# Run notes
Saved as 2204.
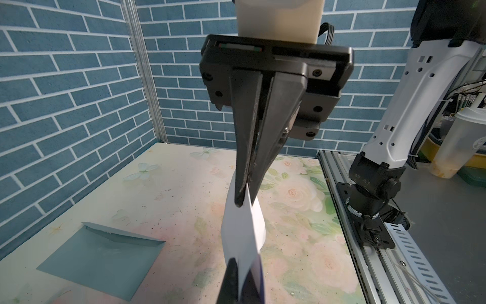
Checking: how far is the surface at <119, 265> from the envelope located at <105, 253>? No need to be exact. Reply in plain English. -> Approximately 5 cm.
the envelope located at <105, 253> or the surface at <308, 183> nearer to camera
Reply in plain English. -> the envelope located at <105, 253>
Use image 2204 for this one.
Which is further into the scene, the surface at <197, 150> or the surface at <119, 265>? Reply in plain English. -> The surface at <197, 150> sits farther back.
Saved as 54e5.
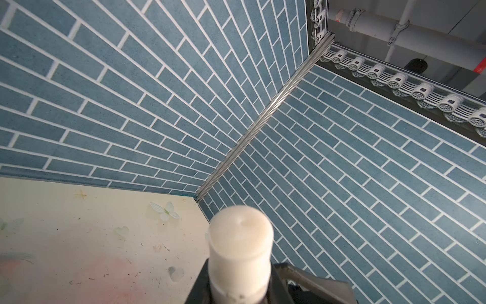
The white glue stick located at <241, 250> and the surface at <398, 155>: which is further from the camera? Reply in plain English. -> The farther one is the surface at <398, 155>.
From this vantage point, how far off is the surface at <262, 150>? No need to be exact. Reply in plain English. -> That's 80 cm.
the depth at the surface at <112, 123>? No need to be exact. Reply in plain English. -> 44 cm from the camera.
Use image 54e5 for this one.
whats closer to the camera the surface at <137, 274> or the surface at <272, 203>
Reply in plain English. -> Should be the surface at <137, 274>.
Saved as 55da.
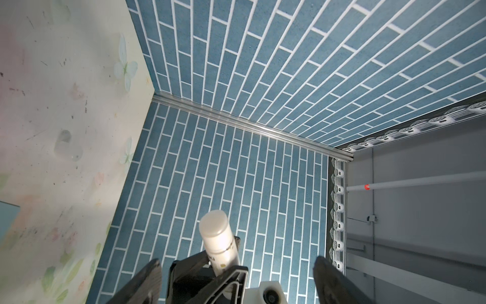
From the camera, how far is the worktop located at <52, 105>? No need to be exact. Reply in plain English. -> It's roughly 24 cm from the lens.
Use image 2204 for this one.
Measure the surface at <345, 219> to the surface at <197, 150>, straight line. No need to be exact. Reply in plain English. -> Approximately 56 cm.
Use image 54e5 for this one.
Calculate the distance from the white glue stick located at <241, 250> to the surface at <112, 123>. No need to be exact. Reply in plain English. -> Straight line: 52 cm.
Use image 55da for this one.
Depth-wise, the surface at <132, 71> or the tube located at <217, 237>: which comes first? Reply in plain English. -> The tube located at <217, 237>, by the look of it.
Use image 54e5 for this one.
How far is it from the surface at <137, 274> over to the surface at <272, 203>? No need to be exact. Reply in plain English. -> The distance is about 52 cm.
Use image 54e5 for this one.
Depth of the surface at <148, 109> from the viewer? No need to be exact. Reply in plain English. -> The depth is 47 cm.
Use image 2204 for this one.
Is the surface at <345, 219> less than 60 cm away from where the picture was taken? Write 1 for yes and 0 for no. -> 1
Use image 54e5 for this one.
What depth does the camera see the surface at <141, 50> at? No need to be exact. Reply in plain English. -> Roughly 38 cm from the viewpoint.
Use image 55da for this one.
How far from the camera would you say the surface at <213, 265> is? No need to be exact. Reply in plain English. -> Estimated at 14 cm.
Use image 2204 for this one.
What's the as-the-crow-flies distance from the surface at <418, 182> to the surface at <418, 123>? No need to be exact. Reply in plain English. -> I get 37 cm.
